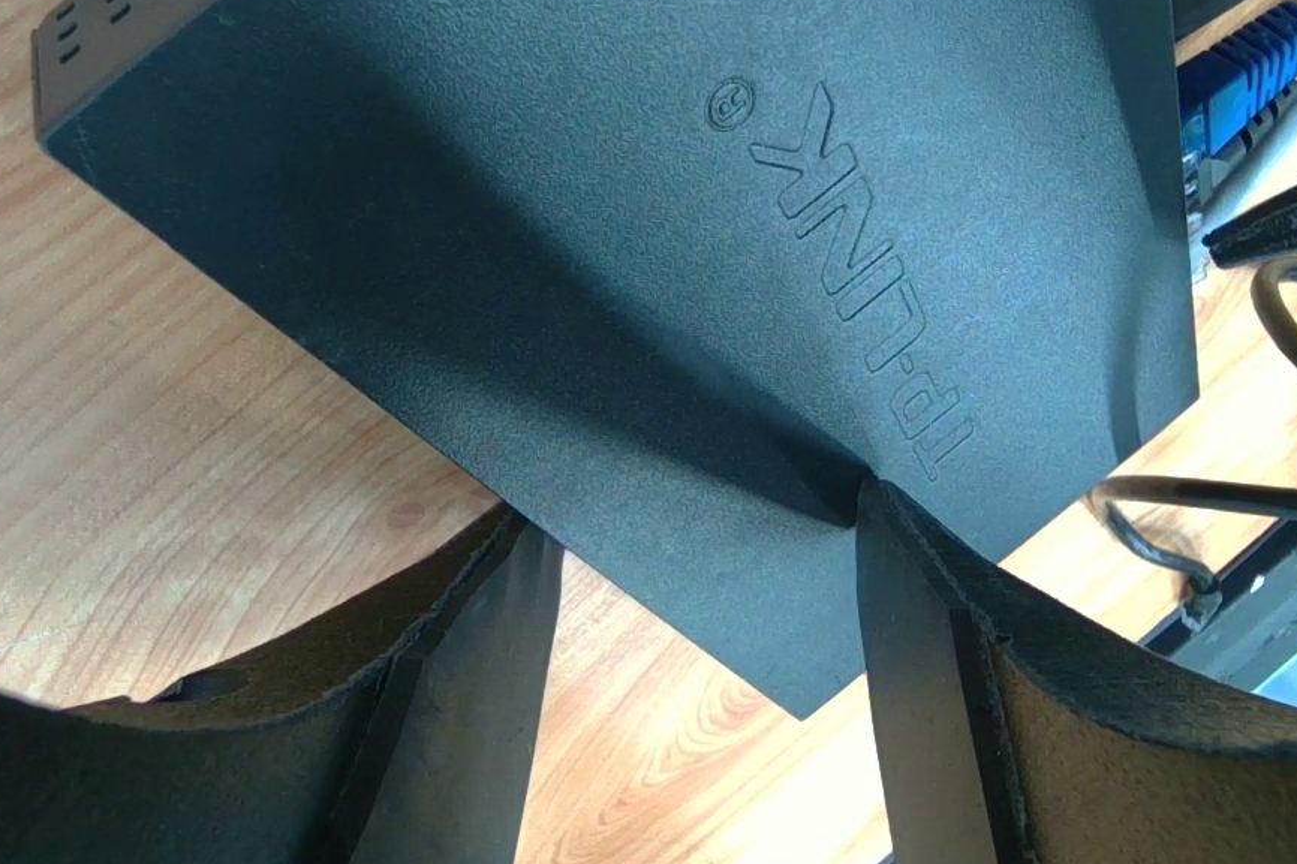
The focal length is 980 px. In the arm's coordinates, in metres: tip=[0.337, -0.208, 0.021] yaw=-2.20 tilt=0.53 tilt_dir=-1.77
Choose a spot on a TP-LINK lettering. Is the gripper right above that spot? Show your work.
TP-LINK lettering: at (863, 295)
Spot straight below the gripper: (705, 506)
Gap right in the image ≈ 0.015 m
Gap up in the image ≈ 0.041 m
Image right, in the arm's axes = (cos(yaw), sin(yaw)) = (cos(-2.20), sin(-2.20)) = (-0.589, -0.808)
Image up, in the arm's axes = (-sin(yaw), cos(yaw)) = (0.808, -0.589)
Move = gap right * image right + gap up * image up = 0.015 * (-0.589, -0.808) + 0.041 * (0.808, -0.589) = (0.024, -0.036) m
New position = tip + move = (0.337, -0.208) + (0.024, -0.036) = (0.361, -0.244) m
Length of the move = sqrt(0.024^2 + (-0.036)^2) = 0.043 m
Lined up (within 0.02 m)? 0.043 >= 0.02, so no
